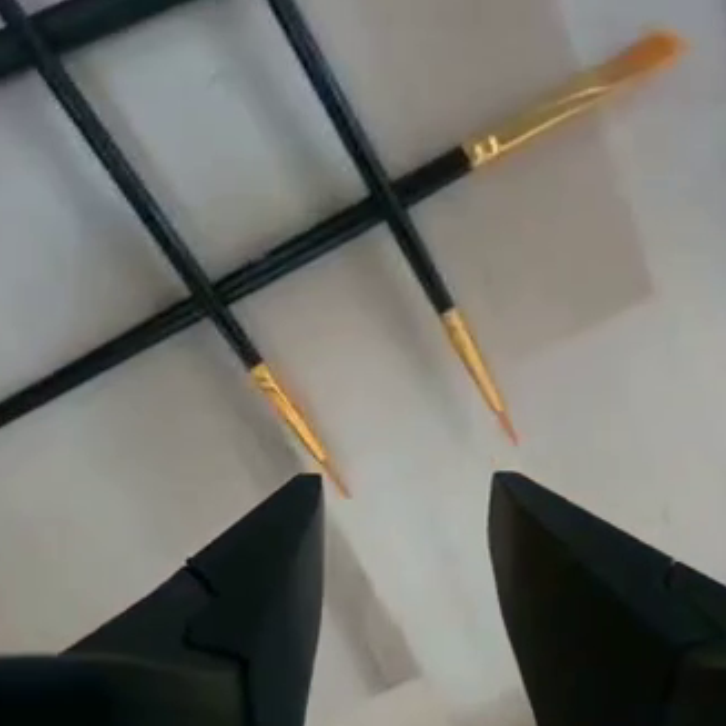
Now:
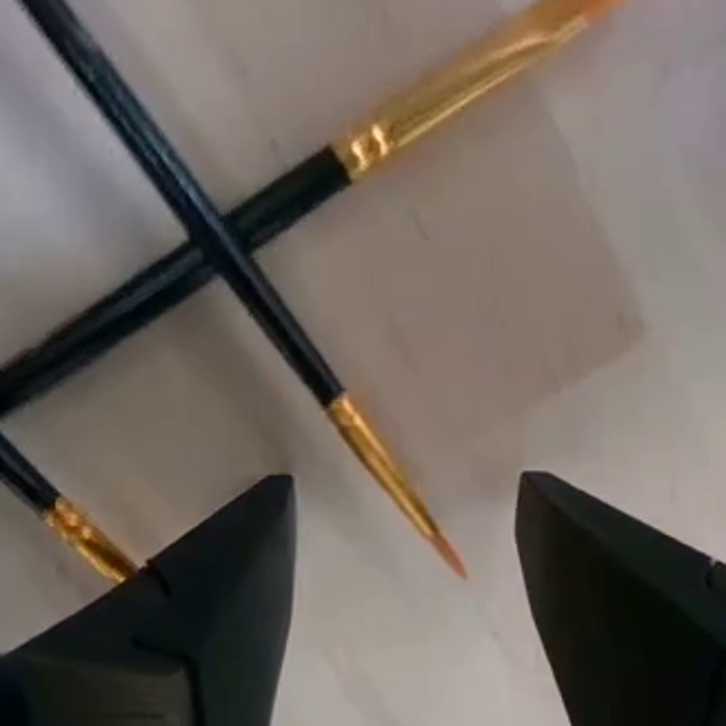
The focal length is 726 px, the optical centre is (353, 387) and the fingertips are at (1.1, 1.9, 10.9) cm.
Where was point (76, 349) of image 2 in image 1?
[285, 262]
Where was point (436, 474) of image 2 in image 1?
[506, 369]
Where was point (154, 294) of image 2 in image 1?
[338, 231]
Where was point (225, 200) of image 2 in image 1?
[392, 173]
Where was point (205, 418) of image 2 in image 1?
[361, 317]
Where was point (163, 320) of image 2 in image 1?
[343, 249]
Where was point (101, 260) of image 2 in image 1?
[302, 208]
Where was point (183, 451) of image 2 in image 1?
[344, 338]
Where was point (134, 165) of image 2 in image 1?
[336, 145]
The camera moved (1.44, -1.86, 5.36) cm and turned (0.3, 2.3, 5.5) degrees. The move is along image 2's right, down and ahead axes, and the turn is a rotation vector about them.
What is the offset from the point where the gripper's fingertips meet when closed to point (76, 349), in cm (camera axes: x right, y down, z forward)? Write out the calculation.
Match in image 1: (285, 262)
Lens distortion: small
Corrected for the turn = (285, 262) rotated by (-0.3, -2.3, -5.5) degrees = (244, 274)
Disparity in x = 244 - 76 = 168 px
Pixels from centre = 244 - 353 = -109 px
Depth = (focal length × move right - pixels from centre × move ahead) / disparity = (726 × 1.44 - (-109) × 5.36) / 168 = (1045.44 - (-584.24)) / 168 = 1629.68 / 168 = 9.7 cm
Right of the camera = (x - centre x) × depth / focal length = (76 - 353) × 9.7 / 726 = -3.7 cm
Down from the camera = (y - centre y) × depth / focal length = (349 - 387) × 9.7 / 726 = -0.5 cm
Offset = (right, down, depth) - fingertips = (-3.7, -0.5, 9.7) - (1.1, 1.9, 10.9) = (-4.8, -2.4, -1.2) cm
If I closed now, would that point be between the fingertips? no
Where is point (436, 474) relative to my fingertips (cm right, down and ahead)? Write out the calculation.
Match in image 1: (506, 369)
Lens distortion: small
Corrected for the turn = (506, 369) rotated by (-0.3, -2.3, -5.5) degrees = (474, 360)
Disparity in y = 360 - 474 = -114 px
Pixels from centre = 360 - 387 = -27 px
Depth = (focal length × move down - pixels from centre × move ahead) / disparity = (726 × (-1.86) - (-27) × 5.36) / (-114) = (-1350.36 - (-144.72)) / (-114) = -1205.64 / (-114) = 10.6 cm
Right of the camera = (x - centre x) × depth / focal length = (436 - 353) × 10.6 / 726 = 1.2 cm
Down from the camera = (y - centre y) × depth / focal length = (474 - 387) × 10.6 / 726 = 1.3 cm
Offset = (right, down, depth) - fingertips = (1.2, 1.3, 10.6) - (1.1, 1.9, 10.9) = (0.1, -0.6, -0.3) cm
If I closed now, would that point be between the fingertips? yes
